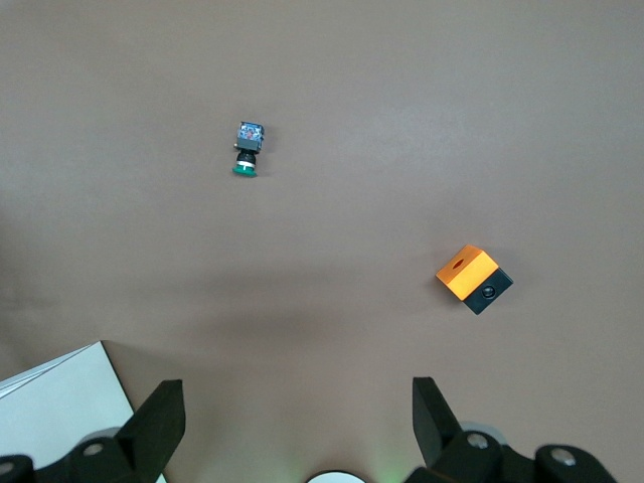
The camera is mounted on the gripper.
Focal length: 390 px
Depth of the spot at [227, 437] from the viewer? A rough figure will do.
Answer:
about 69 cm
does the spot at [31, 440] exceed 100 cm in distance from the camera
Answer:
no
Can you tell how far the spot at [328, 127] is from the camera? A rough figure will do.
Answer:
about 61 cm
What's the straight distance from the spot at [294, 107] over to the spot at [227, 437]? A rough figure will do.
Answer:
about 58 cm
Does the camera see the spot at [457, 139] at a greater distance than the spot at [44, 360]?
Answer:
no
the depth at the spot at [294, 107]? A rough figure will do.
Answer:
about 61 cm
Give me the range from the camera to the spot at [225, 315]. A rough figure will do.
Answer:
about 66 cm
